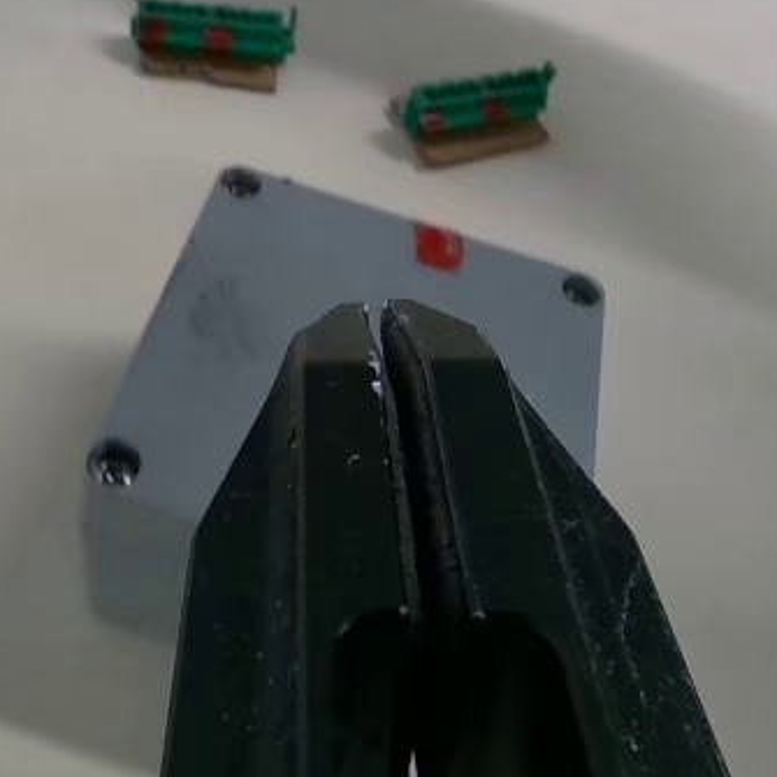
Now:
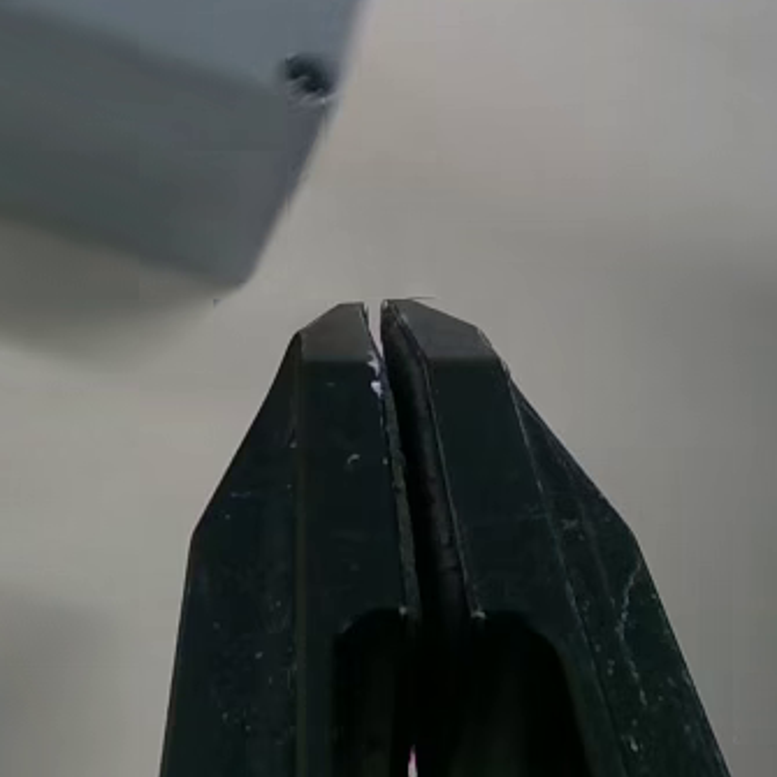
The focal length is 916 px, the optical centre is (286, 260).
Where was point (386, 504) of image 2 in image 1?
on the gripper
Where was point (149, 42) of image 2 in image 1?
hidden
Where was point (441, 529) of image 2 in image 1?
on the gripper
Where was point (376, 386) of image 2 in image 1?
on the gripper
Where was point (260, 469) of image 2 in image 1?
on the gripper
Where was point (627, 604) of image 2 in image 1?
on the gripper
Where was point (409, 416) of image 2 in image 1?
on the gripper
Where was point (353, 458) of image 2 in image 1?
on the gripper
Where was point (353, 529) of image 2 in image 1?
on the gripper
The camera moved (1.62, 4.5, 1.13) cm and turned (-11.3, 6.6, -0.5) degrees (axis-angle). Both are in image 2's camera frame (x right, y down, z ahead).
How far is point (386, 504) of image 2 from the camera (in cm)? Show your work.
Same point in image 1: it moves with the camera, so can't triangulate
Depth ≈ 6.4 cm
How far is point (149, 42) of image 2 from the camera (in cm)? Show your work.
Same point in image 1: hidden, so can't triangulate
Depth ≈ 12.5 cm
